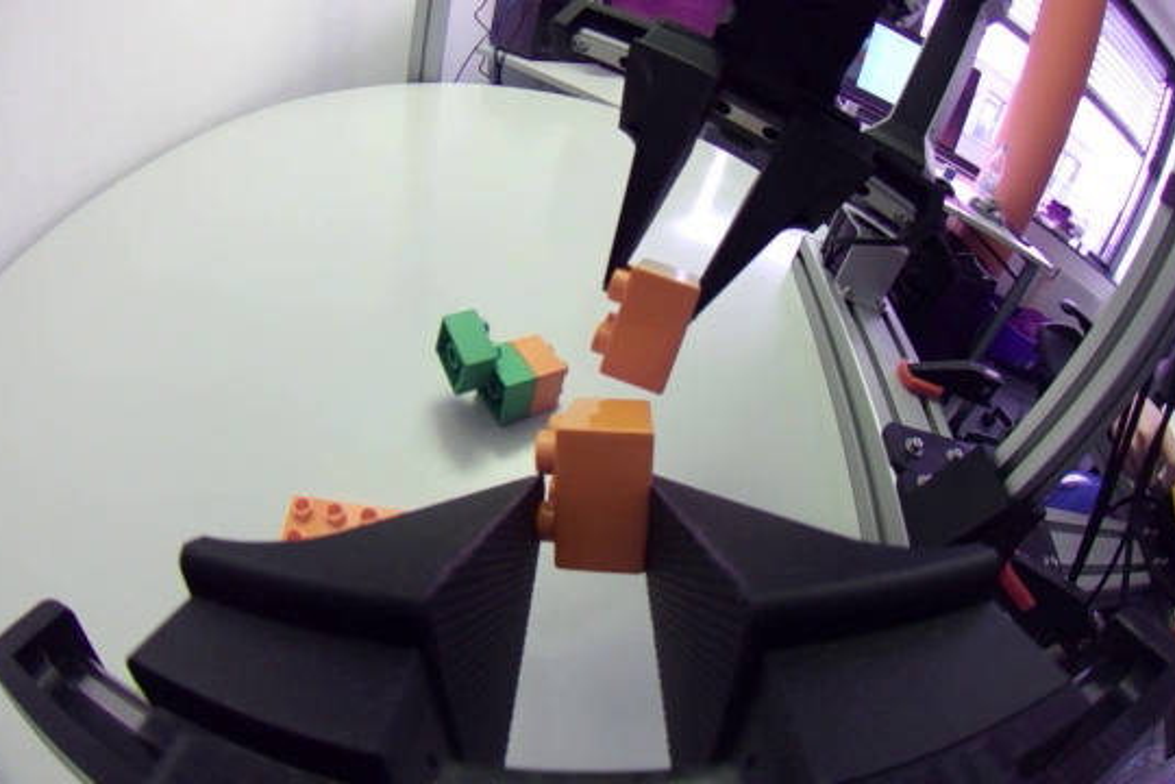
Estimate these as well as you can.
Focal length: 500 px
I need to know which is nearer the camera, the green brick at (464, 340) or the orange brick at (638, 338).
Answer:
orange brick
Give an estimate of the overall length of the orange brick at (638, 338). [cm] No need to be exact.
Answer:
3
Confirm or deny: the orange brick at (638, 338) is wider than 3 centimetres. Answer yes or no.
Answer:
no
